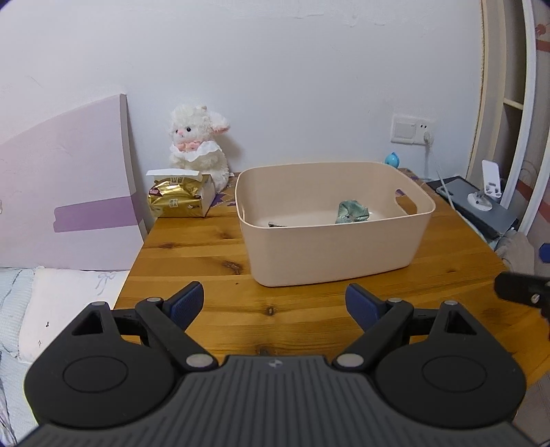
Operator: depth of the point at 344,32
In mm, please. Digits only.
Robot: 518
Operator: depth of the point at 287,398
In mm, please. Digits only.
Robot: 47
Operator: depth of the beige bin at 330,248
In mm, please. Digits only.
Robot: 311
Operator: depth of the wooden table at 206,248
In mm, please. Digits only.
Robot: 448
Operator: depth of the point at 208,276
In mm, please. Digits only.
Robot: 387
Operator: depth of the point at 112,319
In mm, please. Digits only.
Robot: 75
